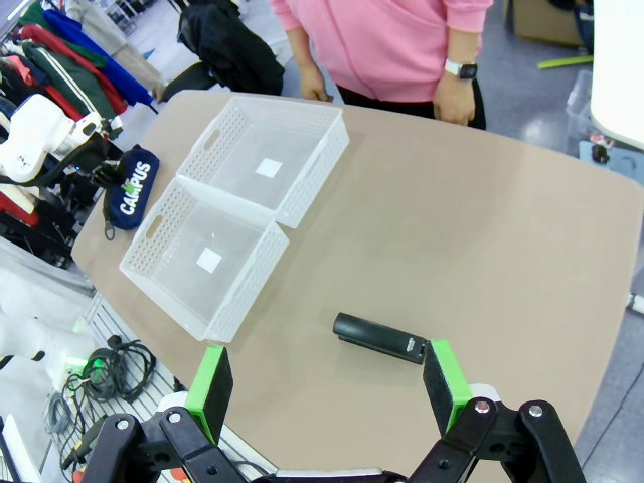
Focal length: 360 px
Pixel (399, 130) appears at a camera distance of 0.599 metres.
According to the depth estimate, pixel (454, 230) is 0.490 metres from the camera.
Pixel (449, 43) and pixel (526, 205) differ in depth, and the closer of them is pixel (526, 205).
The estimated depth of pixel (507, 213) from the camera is 0.467 metres.
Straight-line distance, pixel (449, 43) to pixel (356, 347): 0.556 metres.
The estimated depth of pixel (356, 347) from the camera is 0.477 metres.
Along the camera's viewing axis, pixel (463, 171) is 0.521 metres out.
